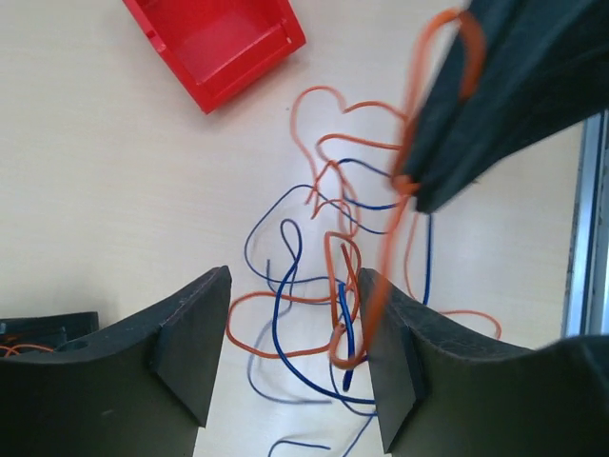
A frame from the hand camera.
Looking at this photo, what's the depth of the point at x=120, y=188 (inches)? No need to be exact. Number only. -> 15
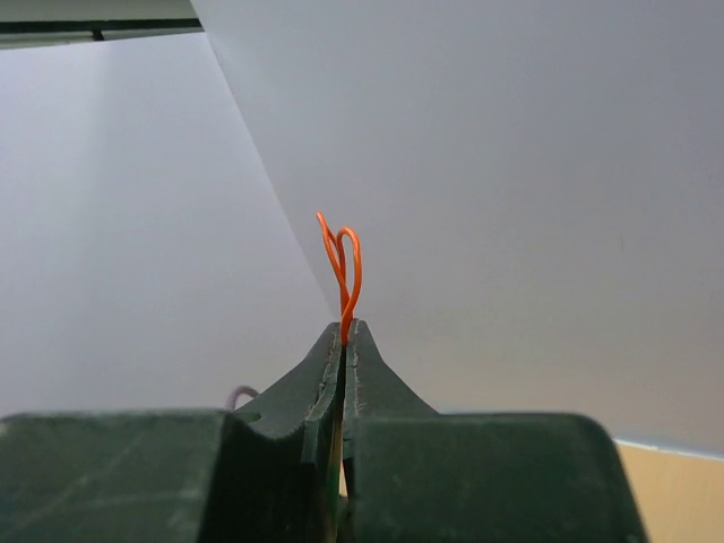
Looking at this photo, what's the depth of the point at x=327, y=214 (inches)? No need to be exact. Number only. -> 36
